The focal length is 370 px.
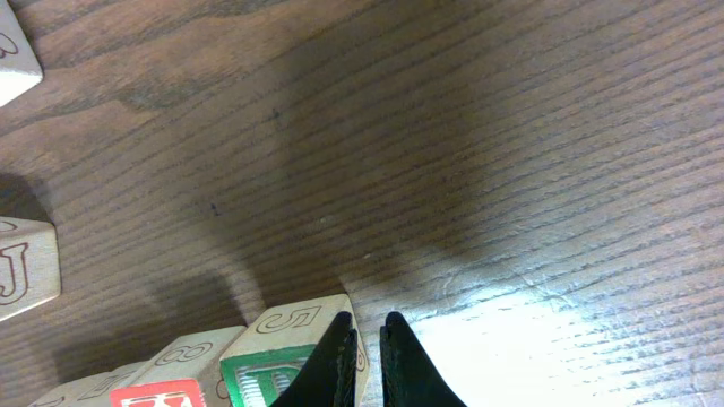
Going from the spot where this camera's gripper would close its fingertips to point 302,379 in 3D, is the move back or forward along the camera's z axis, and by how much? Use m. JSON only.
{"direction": "back", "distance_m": 0.031}

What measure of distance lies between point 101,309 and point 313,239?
9.1cm

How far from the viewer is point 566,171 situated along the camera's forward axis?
102 millimetres

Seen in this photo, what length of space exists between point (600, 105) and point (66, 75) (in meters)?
0.167

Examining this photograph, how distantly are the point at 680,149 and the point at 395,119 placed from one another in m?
0.076

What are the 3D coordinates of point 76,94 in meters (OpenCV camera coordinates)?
(-0.098, -0.038, 0.124)

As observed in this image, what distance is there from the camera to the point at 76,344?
0.144 meters

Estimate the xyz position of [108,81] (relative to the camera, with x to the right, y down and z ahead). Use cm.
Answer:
(-8.5, -4.1, 12.1)

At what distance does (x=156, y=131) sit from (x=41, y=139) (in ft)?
0.155

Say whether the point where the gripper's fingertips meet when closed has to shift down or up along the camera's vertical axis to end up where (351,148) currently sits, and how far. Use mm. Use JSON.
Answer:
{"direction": "up", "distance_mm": 50}

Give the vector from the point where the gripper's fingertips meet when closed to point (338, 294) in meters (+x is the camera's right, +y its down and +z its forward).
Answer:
(-0.007, -0.004, 0.025)

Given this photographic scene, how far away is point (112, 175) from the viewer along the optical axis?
0.127 m

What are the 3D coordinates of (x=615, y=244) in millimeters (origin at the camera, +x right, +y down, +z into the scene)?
(71, 11, 103)

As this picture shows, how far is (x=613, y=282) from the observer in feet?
0.343

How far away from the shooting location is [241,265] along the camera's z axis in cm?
12.4

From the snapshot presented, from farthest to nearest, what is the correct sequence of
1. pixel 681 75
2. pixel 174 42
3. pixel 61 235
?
pixel 61 235 > pixel 174 42 > pixel 681 75

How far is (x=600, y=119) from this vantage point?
0.322 feet

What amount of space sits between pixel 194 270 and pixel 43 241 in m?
0.057

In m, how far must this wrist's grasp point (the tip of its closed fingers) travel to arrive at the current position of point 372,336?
0.028

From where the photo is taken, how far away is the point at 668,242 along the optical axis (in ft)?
0.330

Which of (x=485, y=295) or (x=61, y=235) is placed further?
(x=61, y=235)

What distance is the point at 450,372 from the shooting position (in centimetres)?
11.8

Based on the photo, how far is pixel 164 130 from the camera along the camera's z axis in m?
0.121

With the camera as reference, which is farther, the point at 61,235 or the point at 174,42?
the point at 61,235

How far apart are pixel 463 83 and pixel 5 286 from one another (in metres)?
0.160

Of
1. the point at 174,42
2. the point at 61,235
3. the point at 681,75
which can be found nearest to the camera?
the point at 681,75
